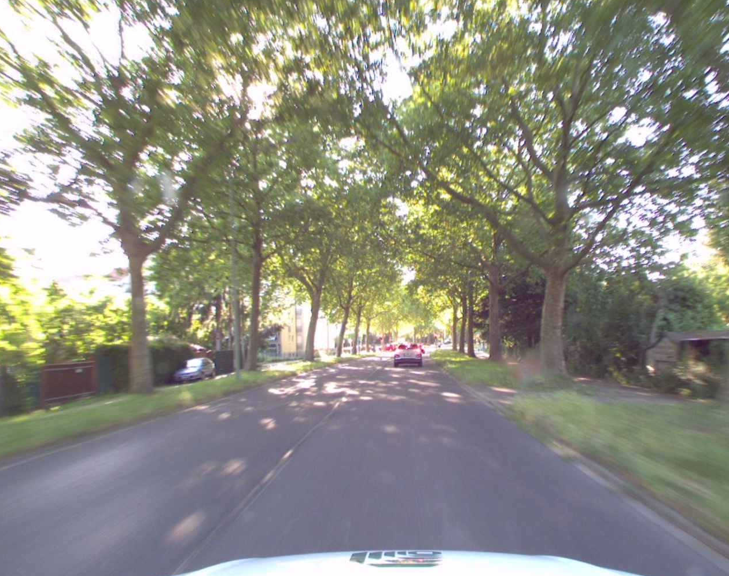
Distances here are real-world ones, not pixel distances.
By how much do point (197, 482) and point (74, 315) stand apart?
2458cm

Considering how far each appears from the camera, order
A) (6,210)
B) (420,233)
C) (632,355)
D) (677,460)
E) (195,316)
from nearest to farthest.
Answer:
(677,460) < (6,210) < (632,355) < (420,233) < (195,316)

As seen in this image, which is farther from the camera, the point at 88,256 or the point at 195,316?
the point at 195,316

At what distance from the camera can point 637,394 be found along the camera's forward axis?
21917mm

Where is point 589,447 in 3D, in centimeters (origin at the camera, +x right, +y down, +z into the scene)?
(307, 215, 736)

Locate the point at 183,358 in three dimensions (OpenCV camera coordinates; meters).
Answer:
(-11.52, 4.54, 36.27)

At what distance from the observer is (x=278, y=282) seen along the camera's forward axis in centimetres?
3370

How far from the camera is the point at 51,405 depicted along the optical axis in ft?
76.2

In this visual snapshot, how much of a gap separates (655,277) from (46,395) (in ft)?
91.7

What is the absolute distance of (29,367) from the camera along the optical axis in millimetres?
21335

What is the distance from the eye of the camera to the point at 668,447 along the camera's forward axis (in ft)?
20.6

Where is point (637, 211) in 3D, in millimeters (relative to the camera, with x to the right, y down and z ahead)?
(13001, -3554, 26528)

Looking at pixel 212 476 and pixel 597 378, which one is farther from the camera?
pixel 597 378

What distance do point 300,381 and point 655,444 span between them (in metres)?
19.2

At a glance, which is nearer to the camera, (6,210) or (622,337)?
(6,210)

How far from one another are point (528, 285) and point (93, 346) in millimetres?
32324

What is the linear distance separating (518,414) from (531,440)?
8.92 ft

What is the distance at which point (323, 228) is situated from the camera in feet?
98.0

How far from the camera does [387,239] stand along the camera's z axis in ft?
143

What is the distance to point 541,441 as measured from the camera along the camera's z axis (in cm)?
826

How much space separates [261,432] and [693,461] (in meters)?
7.09

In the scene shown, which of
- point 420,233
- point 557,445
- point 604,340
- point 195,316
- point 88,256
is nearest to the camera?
point 557,445

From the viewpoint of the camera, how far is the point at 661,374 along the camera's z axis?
76.6ft
